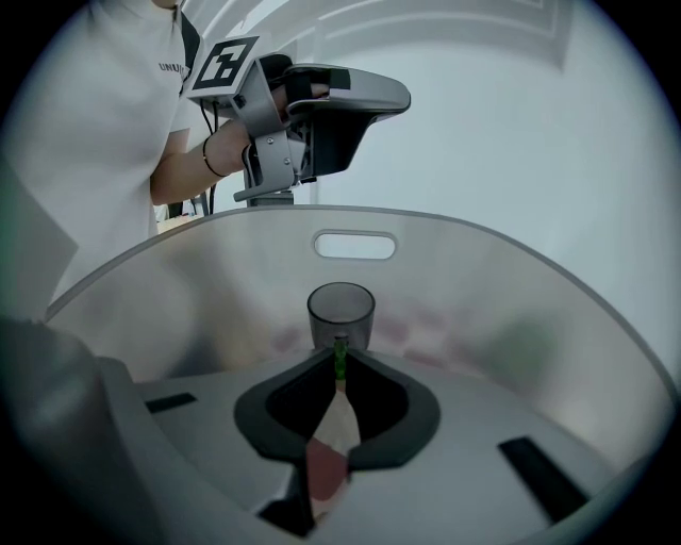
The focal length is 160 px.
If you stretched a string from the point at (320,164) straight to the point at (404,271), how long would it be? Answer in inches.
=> Around 5.4 in, point to point.
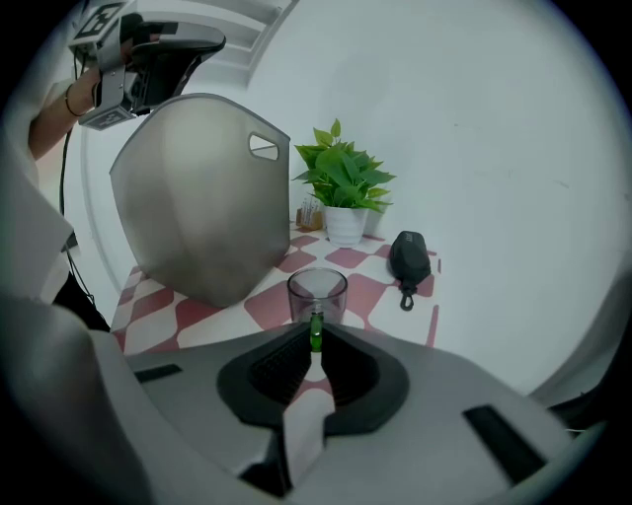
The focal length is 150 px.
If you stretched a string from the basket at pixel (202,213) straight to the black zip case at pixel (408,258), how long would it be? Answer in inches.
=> Around 10.3 in, point to point.
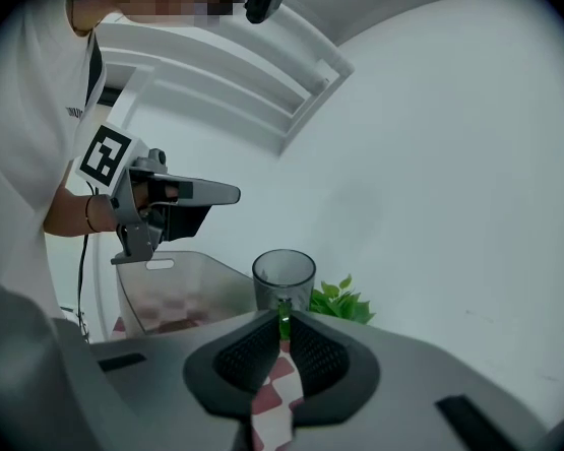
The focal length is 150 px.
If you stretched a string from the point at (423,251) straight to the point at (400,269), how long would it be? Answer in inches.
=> Around 2.5 in, point to point.
